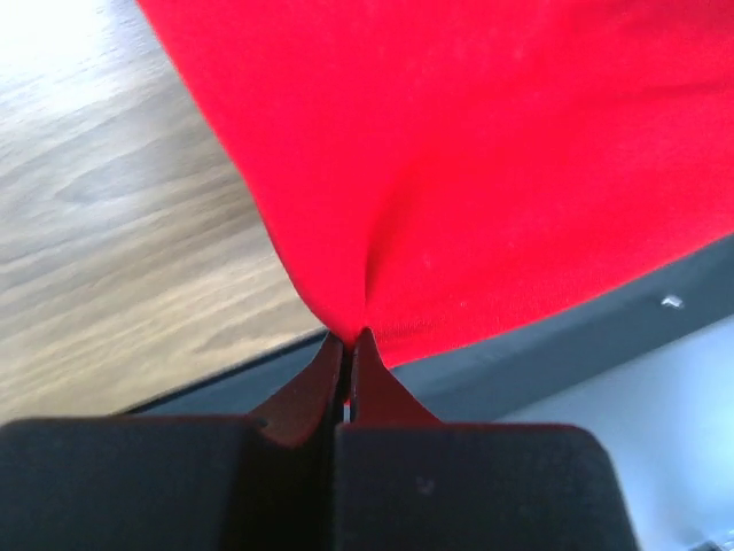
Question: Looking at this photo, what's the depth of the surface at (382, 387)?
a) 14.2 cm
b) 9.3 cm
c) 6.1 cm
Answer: b

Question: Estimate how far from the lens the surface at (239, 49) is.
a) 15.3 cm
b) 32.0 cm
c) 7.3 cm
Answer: a

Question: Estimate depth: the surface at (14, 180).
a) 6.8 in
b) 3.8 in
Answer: a

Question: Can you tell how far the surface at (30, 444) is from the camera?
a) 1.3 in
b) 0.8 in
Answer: a

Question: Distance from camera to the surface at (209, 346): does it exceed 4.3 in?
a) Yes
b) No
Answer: a

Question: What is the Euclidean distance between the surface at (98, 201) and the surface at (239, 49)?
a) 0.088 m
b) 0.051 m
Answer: a

